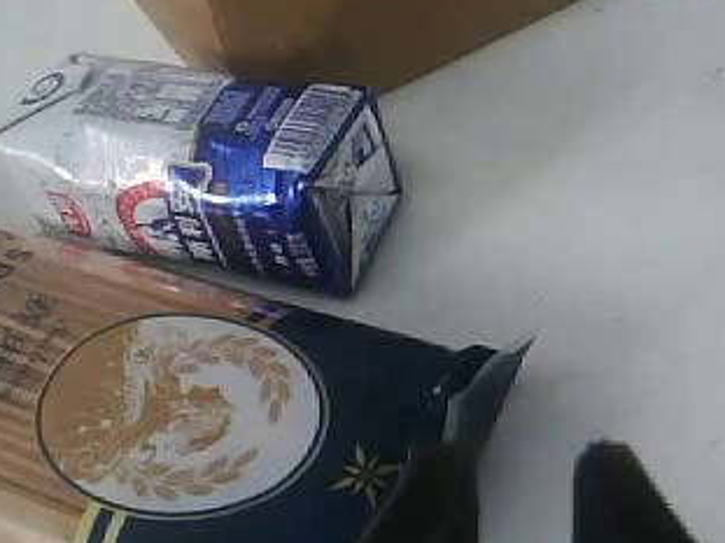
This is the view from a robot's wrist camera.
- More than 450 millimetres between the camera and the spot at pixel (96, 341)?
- nope
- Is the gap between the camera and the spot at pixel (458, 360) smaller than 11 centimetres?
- nope
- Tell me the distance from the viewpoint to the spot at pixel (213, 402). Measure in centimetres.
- 27.1 centimetres
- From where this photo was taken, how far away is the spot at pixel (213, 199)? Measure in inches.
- 11.9 inches
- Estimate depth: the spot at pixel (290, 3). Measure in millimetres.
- 346 millimetres
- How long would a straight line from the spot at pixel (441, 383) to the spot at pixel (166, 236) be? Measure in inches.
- 4.0 inches
